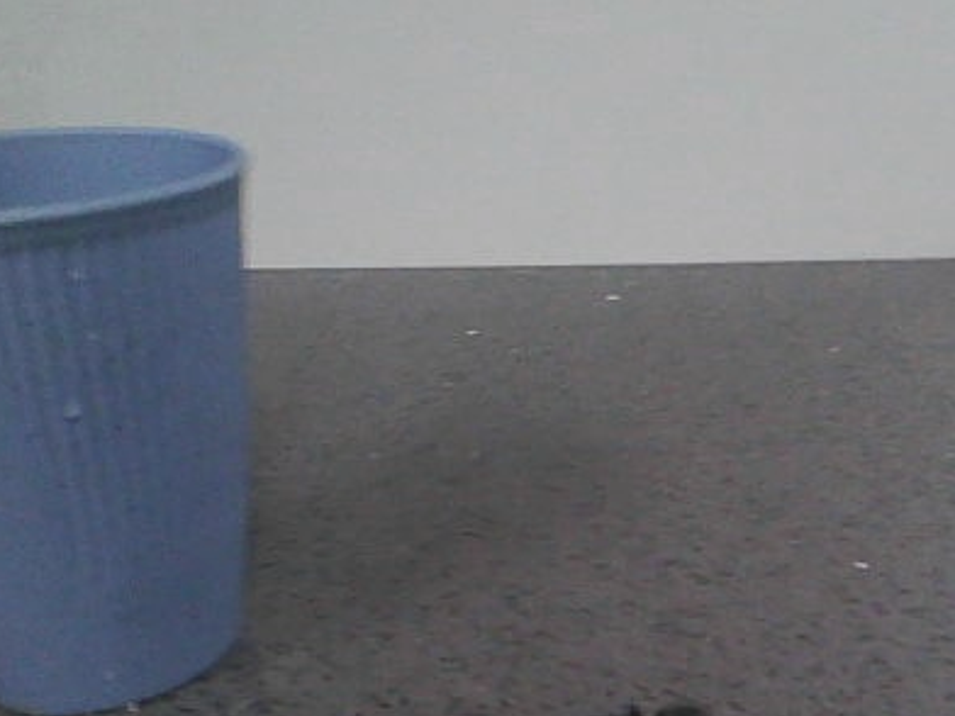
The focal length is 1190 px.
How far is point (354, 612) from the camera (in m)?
0.28
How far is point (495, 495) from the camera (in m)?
0.34
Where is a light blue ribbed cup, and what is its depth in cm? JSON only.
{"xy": [59, 344], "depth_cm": 20.0}
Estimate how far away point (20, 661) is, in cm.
23.6
